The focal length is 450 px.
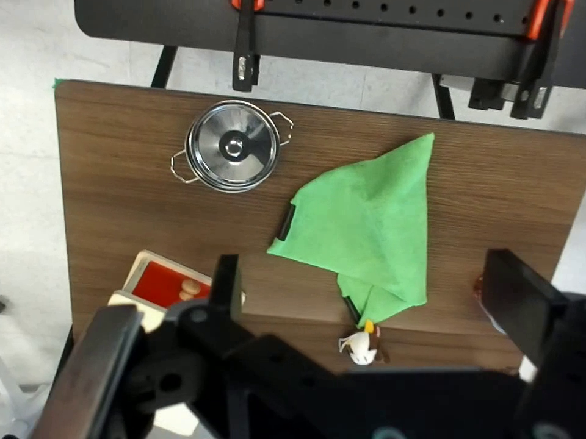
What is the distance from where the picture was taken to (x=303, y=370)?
0.088 metres

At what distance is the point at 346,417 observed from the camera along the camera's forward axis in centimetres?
7.4

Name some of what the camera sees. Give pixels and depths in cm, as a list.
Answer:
- green cloth (368, 225): 51.1 cm
- pot (231, 188): 49.7 cm
- small toy bird (360, 349): 57.9 cm
- lid (248, 162): 47.5 cm

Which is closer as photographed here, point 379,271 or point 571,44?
point 571,44

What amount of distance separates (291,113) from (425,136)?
0.476 feet

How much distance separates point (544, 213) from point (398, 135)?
19.9 cm

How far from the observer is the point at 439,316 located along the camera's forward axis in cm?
58.3

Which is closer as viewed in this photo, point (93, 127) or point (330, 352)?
point (93, 127)

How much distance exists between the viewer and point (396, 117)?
1.602ft

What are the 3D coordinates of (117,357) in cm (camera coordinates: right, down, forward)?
(-3.8, 3.0, 9.5)

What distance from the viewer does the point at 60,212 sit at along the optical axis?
1289 mm

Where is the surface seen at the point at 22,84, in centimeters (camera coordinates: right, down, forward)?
(-69.9, -35.0, 115.4)

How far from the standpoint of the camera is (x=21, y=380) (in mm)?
1535

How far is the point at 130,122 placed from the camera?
0.504 m

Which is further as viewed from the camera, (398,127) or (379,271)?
(379,271)

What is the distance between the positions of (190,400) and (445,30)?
15.10 inches

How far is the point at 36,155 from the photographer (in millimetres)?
1227

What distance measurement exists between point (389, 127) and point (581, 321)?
40.3 cm
